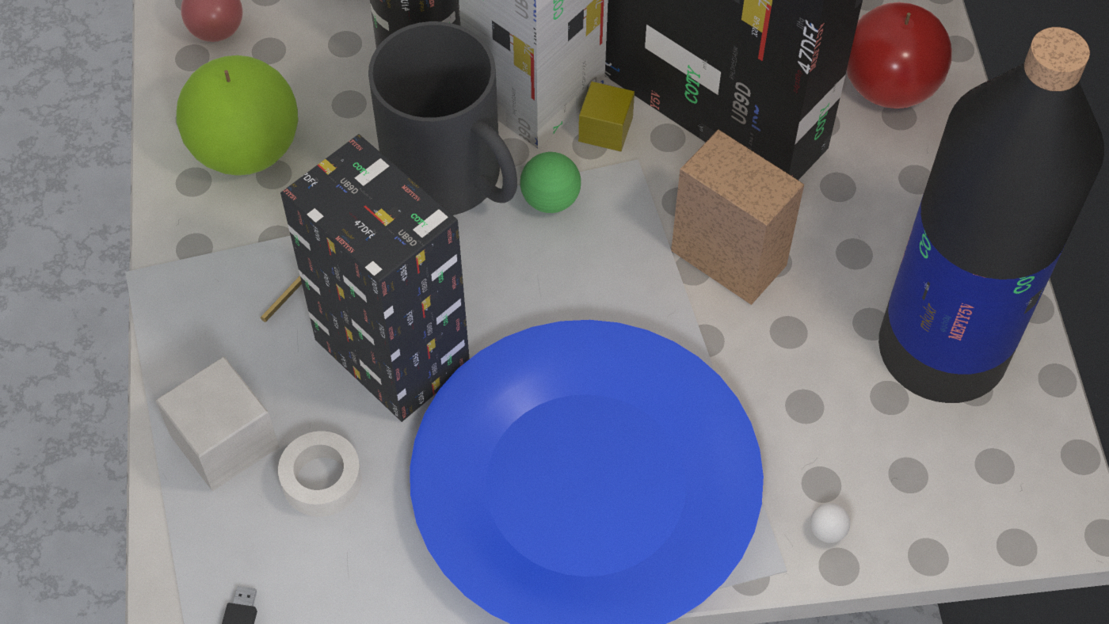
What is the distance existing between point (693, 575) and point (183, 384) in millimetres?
342

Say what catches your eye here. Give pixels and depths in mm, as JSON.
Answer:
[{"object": "USB stick", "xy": [241, 607], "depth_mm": 1059}, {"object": "plate", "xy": [586, 477], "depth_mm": 1108}]

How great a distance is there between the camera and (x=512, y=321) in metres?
1.172

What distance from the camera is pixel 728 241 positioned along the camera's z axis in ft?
3.740

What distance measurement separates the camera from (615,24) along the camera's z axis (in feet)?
4.016

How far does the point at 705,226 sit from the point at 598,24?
0.170 metres

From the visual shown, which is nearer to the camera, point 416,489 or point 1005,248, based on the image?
point 1005,248

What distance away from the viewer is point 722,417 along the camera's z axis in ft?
3.663

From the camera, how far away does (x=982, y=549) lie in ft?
3.572

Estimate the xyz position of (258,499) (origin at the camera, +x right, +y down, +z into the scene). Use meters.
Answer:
(-0.190, 0.120, 1.104)

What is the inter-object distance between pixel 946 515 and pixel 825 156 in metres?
0.287

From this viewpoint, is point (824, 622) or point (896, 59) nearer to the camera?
point (896, 59)

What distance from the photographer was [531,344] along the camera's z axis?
3.749 ft

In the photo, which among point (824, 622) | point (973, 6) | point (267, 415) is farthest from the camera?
point (824, 622)

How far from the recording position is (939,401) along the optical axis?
3.744 feet

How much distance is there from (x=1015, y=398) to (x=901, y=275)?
0.429 feet

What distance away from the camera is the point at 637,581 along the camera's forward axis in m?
1.067

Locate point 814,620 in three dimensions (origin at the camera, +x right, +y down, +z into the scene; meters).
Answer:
(0.284, 0.336, 1.879)
